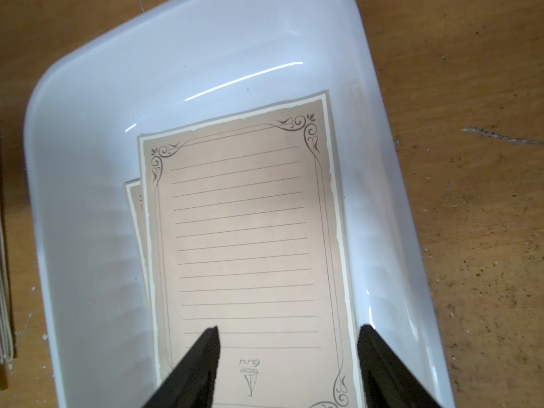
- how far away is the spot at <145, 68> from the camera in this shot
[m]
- 0.191 m
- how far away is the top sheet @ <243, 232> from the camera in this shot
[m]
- 0.209 m
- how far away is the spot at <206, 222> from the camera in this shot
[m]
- 0.219 m
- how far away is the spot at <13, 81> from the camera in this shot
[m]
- 0.298 m
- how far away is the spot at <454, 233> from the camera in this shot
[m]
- 0.168 m
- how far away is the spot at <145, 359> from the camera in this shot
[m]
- 0.215 m
